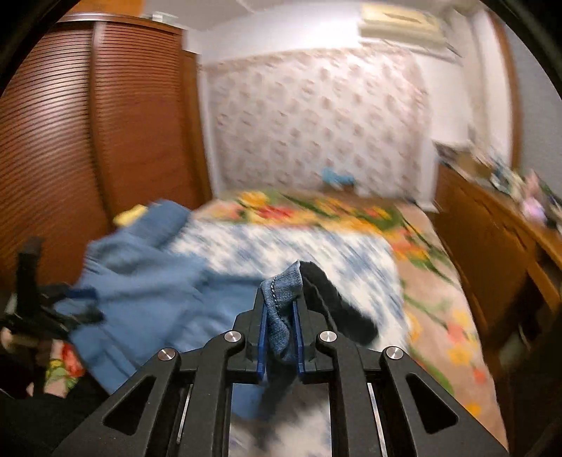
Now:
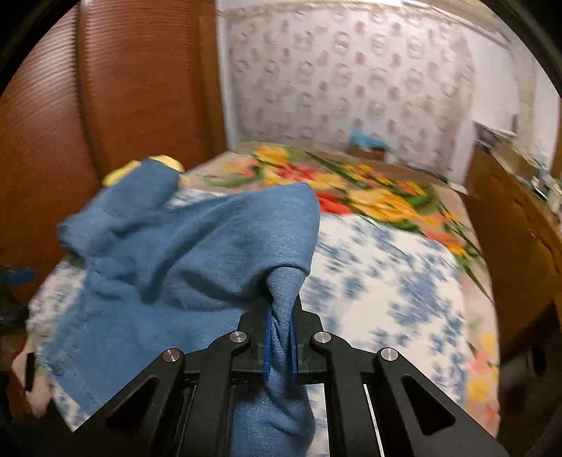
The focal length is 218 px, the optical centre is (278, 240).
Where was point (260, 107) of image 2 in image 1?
[240, 157]
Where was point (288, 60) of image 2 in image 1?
[263, 111]
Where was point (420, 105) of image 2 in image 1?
[383, 137]
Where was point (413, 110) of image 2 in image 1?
[376, 143]
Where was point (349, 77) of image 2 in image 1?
[317, 121]
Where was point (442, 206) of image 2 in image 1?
[406, 222]
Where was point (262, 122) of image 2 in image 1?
[242, 170]
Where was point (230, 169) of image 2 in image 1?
[219, 213]
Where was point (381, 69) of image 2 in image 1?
[345, 109]
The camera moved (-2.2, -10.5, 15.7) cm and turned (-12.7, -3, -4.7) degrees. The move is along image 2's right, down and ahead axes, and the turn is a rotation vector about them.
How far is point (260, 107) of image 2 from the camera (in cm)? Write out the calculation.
In image 1: (240, 157)
Lens distortion: too large to triangulate
Estimated depth: about 173.5 cm
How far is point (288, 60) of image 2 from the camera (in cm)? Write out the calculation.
In image 1: (263, 111)
Lens distortion: too large to triangulate
Estimated depth: about 135.2 cm
